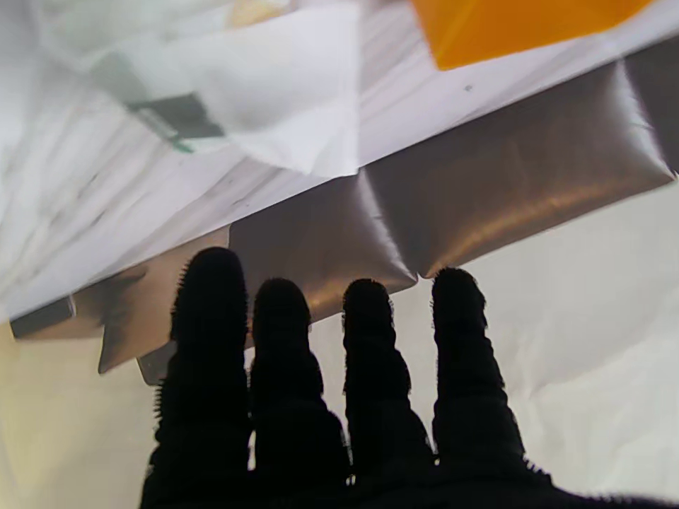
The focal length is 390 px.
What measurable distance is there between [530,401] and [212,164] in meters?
0.462

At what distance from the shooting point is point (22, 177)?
0.273 m

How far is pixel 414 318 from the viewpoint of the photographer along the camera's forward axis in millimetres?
508

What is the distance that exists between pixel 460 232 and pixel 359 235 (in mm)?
138

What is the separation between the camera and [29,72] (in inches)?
7.62

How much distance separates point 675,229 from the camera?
47.1cm

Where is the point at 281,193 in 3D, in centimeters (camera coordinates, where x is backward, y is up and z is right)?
(-51.3, 7.9, -7.3)

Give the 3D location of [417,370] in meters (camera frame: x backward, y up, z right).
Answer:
(-0.498, -0.152, 0.104)

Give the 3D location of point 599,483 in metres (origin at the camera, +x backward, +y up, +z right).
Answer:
(-0.452, -0.291, 0.329)

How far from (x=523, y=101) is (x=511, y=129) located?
45 millimetres

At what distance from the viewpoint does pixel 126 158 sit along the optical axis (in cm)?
29.8

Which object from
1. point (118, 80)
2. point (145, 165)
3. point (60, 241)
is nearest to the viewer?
point (118, 80)

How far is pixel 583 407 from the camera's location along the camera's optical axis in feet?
1.517

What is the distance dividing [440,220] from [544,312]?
183 millimetres

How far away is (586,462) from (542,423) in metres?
0.073

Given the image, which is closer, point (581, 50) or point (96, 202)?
point (96, 202)

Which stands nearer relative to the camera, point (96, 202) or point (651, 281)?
point (96, 202)

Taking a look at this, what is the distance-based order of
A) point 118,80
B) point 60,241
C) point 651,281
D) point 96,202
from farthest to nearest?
point 651,281 > point 60,241 > point 96,202 > point 118,80

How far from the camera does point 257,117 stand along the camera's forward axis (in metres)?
0.197

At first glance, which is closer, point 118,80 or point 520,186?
point 118,80

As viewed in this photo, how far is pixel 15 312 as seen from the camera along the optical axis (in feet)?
1.883

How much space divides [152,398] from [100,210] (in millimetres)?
300

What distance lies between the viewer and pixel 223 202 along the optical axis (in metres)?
0.468
